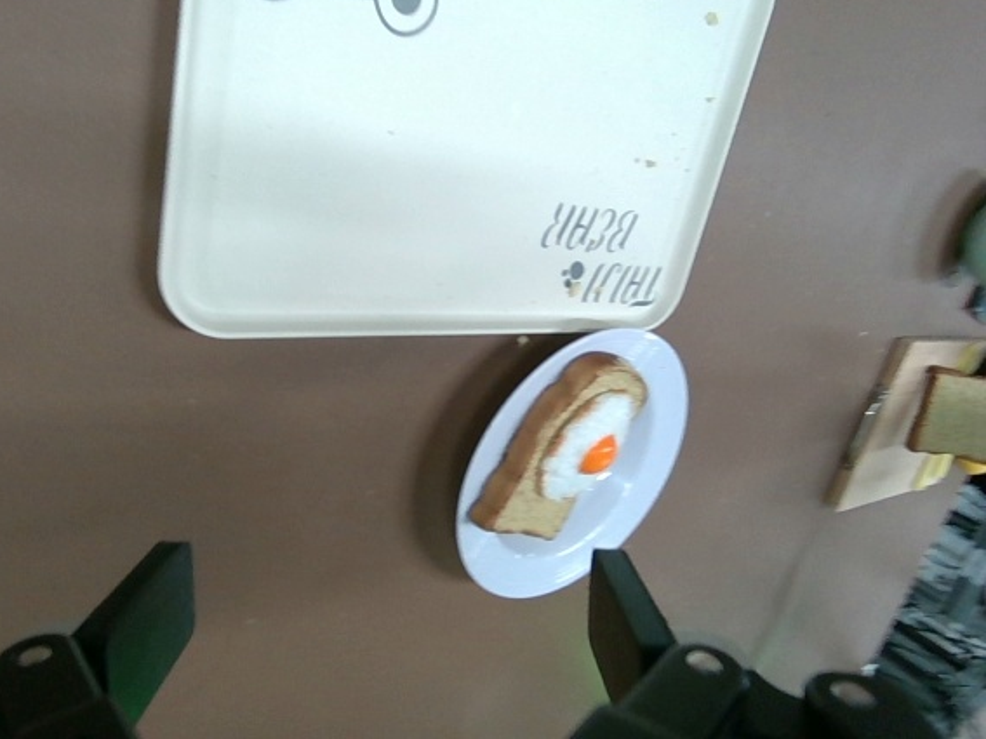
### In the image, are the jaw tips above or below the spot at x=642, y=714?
Above.

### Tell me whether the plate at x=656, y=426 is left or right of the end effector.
Right.

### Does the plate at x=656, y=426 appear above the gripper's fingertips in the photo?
Yes.

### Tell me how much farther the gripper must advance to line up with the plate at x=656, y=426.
35.8 cm.

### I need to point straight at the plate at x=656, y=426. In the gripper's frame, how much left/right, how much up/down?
Right by 18.2 cm, down by 4.5 cm.

